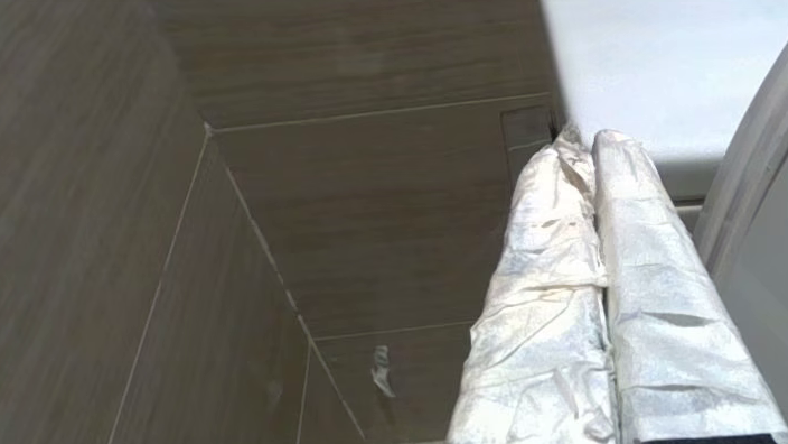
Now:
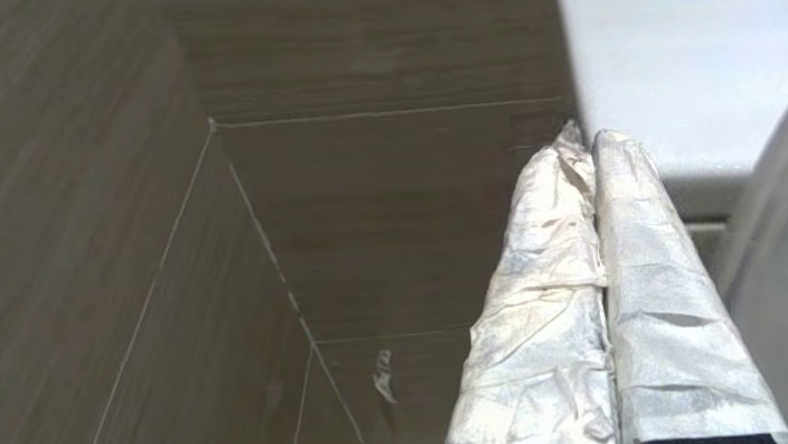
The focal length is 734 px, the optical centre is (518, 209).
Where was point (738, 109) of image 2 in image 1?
[712, 98]
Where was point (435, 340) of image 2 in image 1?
[430, 334]
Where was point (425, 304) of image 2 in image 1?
[420, 299]
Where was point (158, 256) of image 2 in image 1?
[162, 258]
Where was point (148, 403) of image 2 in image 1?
[158, 399]
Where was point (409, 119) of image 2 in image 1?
[399, 119]
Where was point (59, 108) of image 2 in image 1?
[66, 117]
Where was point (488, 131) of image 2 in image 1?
[476, 128]
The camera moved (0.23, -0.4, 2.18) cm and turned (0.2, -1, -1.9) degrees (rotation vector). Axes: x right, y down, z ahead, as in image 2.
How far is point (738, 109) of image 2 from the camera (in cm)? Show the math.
Match in image 1: (712, 98)
Lens distortion: small
With the camera's turn undone = (712, 98) rotated by (-0.2, 1, 1.9) degrees = (729, 107)
Parallax in x = 729 - 738 = -9 px, too small to triangulate
Depth by eye ~ 35.4 cm
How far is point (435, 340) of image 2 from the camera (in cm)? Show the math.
Match in image 1: (430, 334)
Lens distortion: small
With the camera's turn undone = (430, 334) rotated by (-0.2, 1, 1.9) degrees = (439, 334)
Parallax in y = 334 - 340 = -6 px, too small to triangulate
Depth by eye ~ 84.7 cm
